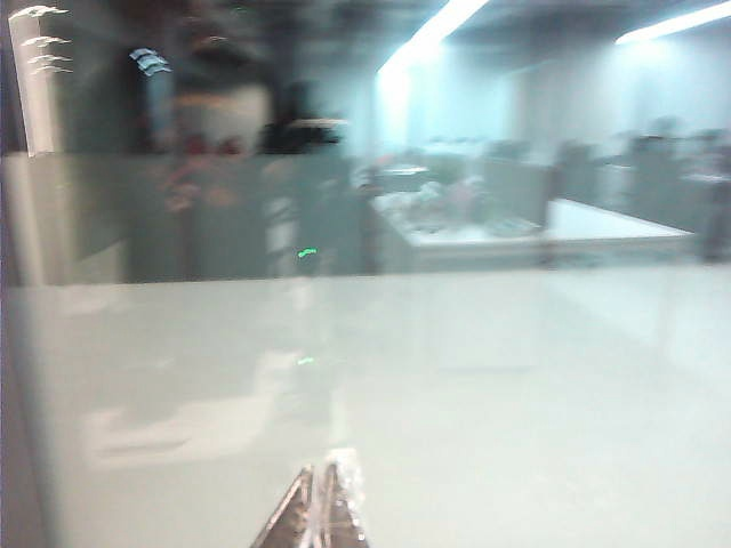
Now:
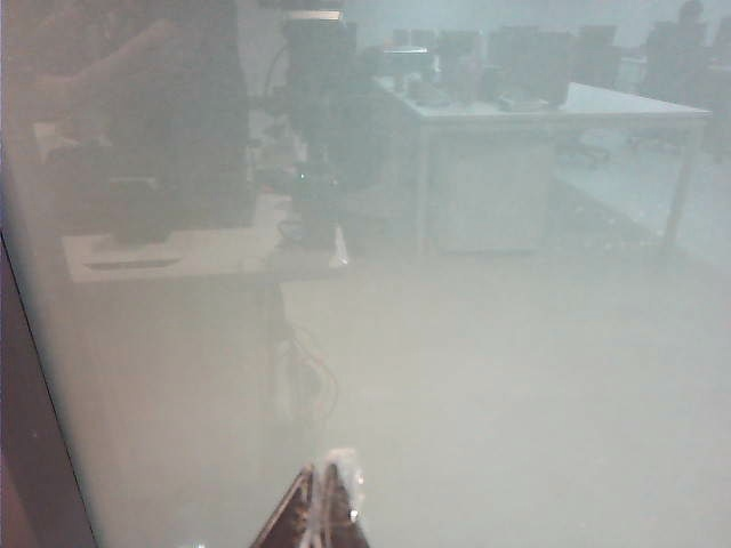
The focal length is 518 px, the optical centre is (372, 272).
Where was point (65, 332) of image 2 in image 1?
out of view
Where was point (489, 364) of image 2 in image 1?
out of view
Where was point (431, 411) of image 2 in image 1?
out of view
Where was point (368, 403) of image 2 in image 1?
out of view
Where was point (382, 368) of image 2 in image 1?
out of view
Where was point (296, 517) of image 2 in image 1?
on the gripper
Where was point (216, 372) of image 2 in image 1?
out of view
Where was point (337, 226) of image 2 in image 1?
hidden
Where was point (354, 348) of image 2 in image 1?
out of view
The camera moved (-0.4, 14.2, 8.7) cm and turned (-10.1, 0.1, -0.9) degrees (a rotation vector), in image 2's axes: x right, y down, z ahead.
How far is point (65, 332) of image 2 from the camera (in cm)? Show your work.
Same point in image 1: out of view, so can't triangulate
Depth ≈ 34.3 cm
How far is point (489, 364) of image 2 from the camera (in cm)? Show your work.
Same point in image 1: out of view, so can't triangulate
Depth ≈ 37.9 cm
